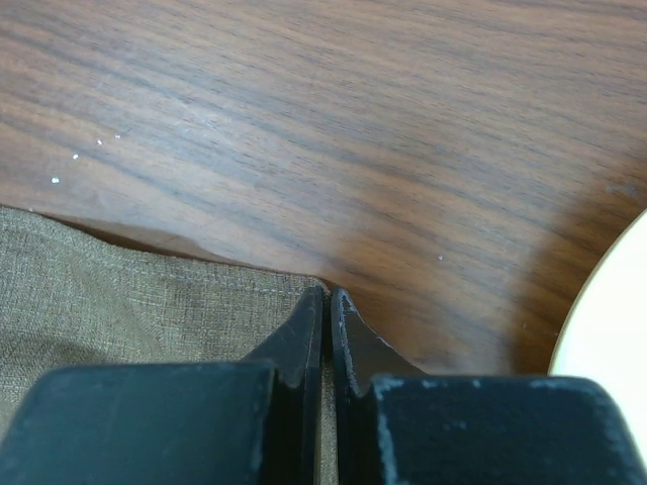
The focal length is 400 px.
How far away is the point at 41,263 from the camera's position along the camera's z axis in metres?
0.169

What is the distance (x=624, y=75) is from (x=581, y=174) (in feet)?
0.110

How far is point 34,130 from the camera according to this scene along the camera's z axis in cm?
16.3

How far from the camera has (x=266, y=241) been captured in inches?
6.09

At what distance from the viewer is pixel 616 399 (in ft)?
0.444

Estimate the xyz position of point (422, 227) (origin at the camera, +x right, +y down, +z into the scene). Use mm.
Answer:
(33, -8, 145)

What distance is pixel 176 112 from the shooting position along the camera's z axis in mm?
153

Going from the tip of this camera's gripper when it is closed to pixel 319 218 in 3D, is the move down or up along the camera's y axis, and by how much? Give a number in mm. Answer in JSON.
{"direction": "up", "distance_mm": 29}

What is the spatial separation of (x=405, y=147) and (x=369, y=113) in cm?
1.8

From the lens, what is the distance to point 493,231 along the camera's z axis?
0.465ft

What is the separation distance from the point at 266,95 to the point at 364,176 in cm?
4.7

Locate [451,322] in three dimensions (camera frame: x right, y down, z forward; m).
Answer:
(0.045, 0.028, 0.148)

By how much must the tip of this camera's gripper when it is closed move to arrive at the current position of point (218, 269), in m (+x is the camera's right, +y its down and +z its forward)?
(-0.044, -0.010, 0.009)

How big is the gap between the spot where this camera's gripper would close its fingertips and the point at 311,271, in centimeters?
1.2

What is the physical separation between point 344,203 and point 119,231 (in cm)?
9.4

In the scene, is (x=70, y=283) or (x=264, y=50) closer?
(x=264, y=50)

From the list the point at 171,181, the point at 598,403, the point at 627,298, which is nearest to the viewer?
the point at 598,403

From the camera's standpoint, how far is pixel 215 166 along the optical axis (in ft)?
0.503

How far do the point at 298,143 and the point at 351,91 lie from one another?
0.087 feet

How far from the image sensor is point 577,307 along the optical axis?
0.386 ft

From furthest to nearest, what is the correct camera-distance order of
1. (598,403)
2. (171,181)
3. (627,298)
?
(171,181) > (627,298) > (598,403)

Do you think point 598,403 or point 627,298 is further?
point 627,298

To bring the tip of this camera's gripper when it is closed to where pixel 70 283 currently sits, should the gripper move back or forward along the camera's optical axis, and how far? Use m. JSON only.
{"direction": "forward", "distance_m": 0.019}

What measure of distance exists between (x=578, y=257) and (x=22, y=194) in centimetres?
22.2

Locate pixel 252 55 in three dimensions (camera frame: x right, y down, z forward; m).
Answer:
(-0.029, -0.071, 0.145)

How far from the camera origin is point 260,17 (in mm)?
143

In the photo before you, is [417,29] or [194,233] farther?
[194,233]
